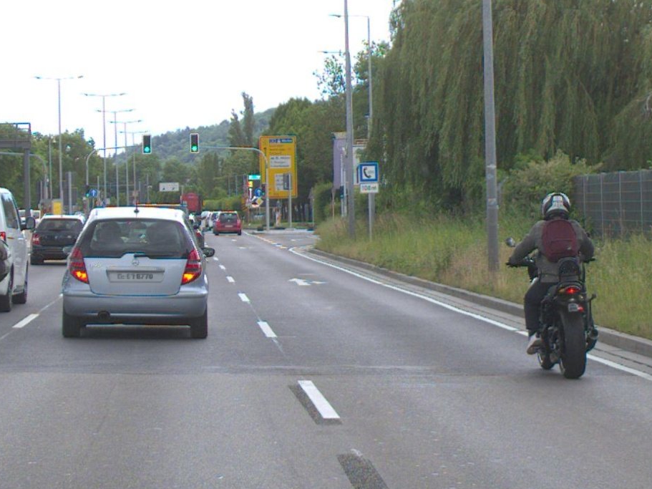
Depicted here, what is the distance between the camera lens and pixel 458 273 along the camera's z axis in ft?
165

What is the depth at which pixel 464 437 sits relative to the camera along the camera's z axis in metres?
16.9

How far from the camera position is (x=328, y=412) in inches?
737

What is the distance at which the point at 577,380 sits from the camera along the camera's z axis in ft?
74.0

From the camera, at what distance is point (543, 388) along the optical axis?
21.6m

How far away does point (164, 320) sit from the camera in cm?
2834
